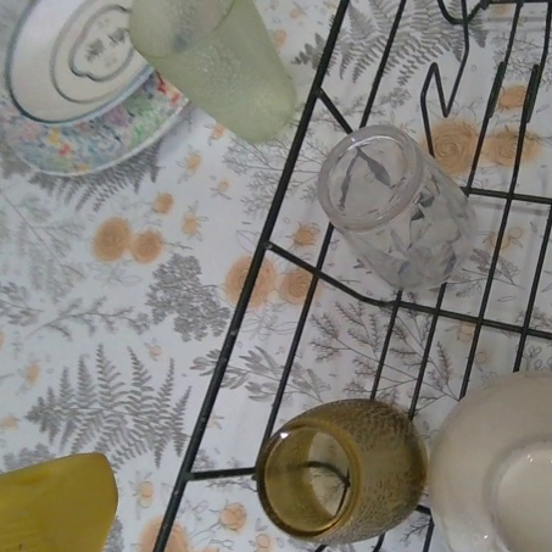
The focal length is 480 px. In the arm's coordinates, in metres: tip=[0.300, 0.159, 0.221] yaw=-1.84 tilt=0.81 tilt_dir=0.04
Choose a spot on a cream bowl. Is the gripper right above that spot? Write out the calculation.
Cream bowl: pixel (536, 488)
Going straight down, the gripper lands at: (438, 459)
Gap right in the picture: about 0.038 m
Gap up in the picture: about -0.011 m
Picture right, in the arm's axes = (cos(yaw), sin(yaw)) = (cos(-1.84), sin(-1.84)) = (-0.266, -0.964)
Picture up, in the arm's axes = (-sin(yaw), cos(yaw)) = (0.964, -0.266)
Move = gap right * picture right + gap up * picture up = 0.038 * (-0.266, -0.964) + (-0.011) * (0.964, -0.266) = (-0.021, -0.034) m
Goal = tip + move = (0.300, 0.159) + (-0.021, -0.034) = (0.279, 0.125) m
Distance to move = sqrt((-0.021)^2 + (-0.034)^2) = 0.040 m
Lined up (within 0.02 m)? 0.040 >= 0.02, so no
